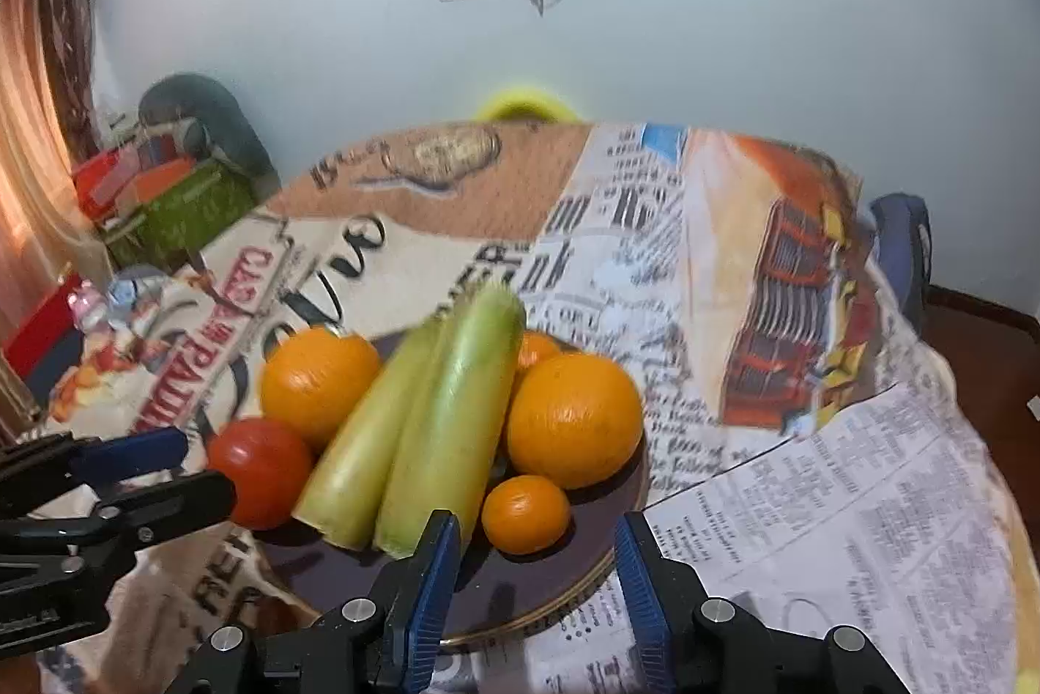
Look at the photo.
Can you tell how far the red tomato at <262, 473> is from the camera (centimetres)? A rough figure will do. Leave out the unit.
16
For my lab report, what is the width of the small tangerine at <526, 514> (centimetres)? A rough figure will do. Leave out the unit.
3
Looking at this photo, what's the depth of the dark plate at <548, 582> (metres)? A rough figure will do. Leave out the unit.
0.16
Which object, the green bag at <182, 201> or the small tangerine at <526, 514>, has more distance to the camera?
green bag
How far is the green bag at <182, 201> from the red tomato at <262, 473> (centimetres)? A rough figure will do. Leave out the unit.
145
